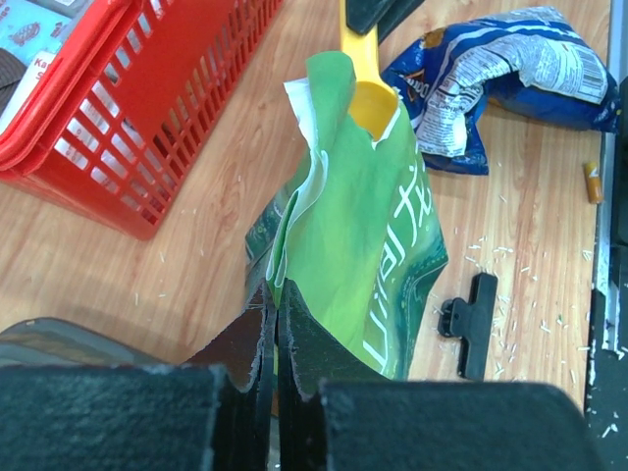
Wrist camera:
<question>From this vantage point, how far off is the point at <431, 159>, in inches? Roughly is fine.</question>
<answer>17 in.</answer>
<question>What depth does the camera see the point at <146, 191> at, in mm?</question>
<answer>391 mm.</answer>
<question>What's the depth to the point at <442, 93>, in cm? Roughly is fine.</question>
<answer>39 cm.</answer>
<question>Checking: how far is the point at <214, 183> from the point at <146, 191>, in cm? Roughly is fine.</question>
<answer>9 cm.</answer>
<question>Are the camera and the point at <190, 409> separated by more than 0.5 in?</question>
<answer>Yep.</answer>
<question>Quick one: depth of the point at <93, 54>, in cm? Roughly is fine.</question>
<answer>24 cm.</answer>
